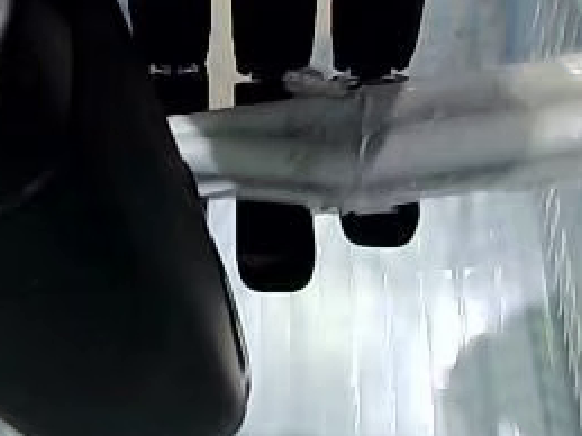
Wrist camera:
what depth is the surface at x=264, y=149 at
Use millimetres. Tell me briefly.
Relative to the camera, the surface at x=264, y=149 sits at a depth of 105 millimetres.
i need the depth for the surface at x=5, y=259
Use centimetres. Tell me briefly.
From the lens, the surface at x=5, y=259 is about 6.0 centimetres away.
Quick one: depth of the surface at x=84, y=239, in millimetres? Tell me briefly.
The surface at x=84, y=239 is at a depth of 63 millimetres.
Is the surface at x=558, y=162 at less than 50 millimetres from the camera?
No
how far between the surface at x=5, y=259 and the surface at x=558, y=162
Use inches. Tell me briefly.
From the surface at x=5, y=259 to the surface at x=558, y=162 it is 3.4 inches.
